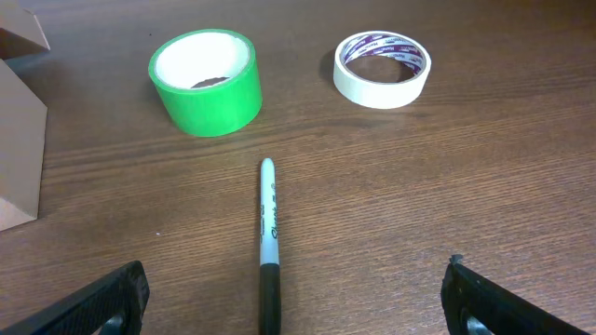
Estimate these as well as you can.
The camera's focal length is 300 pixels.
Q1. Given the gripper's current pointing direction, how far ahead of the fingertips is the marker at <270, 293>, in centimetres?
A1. Still 6.1 centimetres.

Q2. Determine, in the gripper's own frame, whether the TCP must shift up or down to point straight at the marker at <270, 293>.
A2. Go down.

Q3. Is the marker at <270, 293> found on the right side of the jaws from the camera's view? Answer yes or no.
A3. No.

